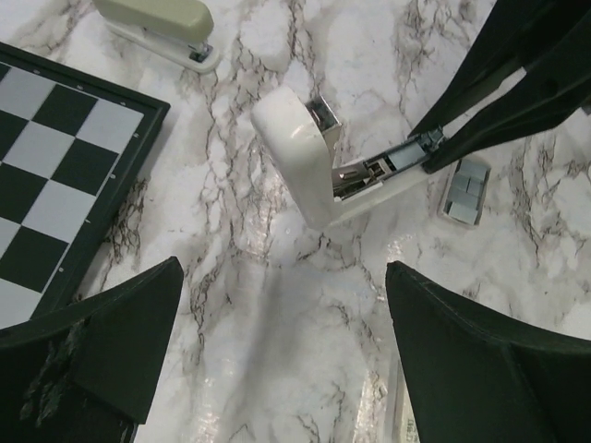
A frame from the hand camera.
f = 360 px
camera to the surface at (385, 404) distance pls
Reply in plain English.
The range from the camera to the surface at (385, 404) is 24.9 cm.
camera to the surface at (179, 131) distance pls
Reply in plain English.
The range from the camera to the surface at (179, 131) is 29.2 cm.
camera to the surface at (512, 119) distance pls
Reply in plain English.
The range from the camera to the surface at (512, 119) is 18.9 cm.
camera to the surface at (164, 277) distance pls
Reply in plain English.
The range from the camera to the surface at (164, 277) is 13.1 cm.
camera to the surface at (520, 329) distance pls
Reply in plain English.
The range from the camera to the surface at (520, 329) is 8.0 cm.
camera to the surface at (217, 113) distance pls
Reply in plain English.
The range from the camera to the surface at (217, 113) is 29.9 cm.
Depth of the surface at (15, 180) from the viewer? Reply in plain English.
Measured from the camera, the surface at (15, 180) is 24.8 cm away.
